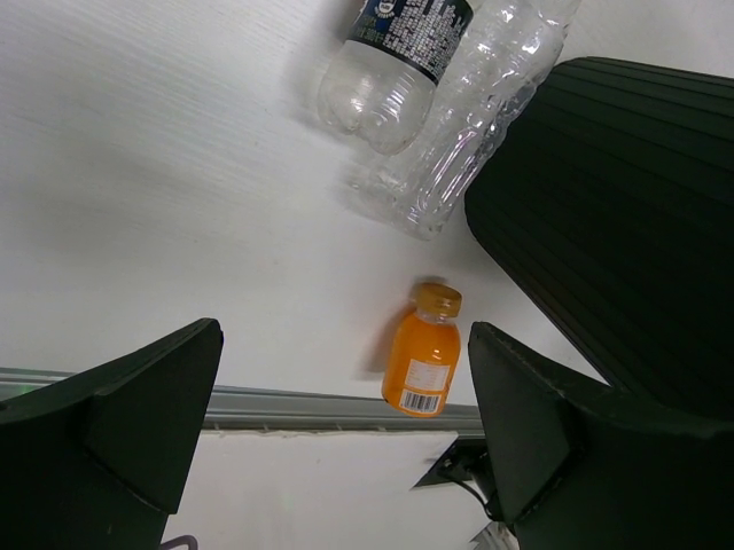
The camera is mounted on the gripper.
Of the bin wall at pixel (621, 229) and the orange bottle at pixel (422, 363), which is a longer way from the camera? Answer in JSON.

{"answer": "orange bottle"}

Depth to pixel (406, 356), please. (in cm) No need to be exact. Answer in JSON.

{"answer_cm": 41}

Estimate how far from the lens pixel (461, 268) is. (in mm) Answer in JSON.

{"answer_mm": 431}

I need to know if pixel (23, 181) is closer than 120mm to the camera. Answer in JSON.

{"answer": false}

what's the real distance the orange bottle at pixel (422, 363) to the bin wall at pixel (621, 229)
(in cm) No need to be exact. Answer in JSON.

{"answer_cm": 21}

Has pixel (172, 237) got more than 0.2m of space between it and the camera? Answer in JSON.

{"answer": true}

